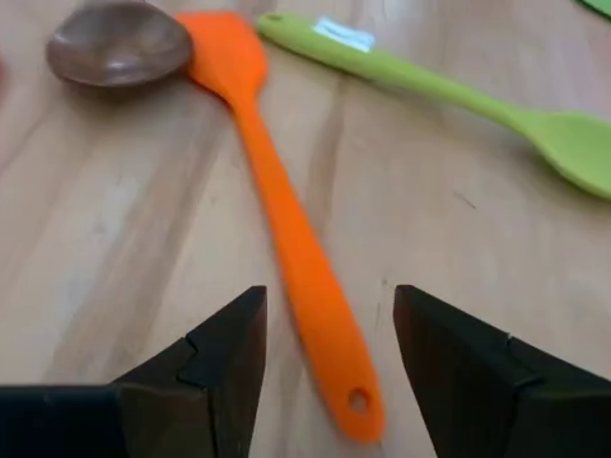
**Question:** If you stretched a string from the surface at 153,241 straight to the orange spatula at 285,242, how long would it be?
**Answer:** roughly 4.6 centimeters

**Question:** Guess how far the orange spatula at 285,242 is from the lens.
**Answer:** roughly 14.3 centimeters

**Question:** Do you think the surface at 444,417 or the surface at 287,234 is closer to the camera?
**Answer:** the surface at 444,417

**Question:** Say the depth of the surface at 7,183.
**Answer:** roughly 14.5 centimeters

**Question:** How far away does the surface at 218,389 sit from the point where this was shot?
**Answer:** roughly 6.0 centimeters

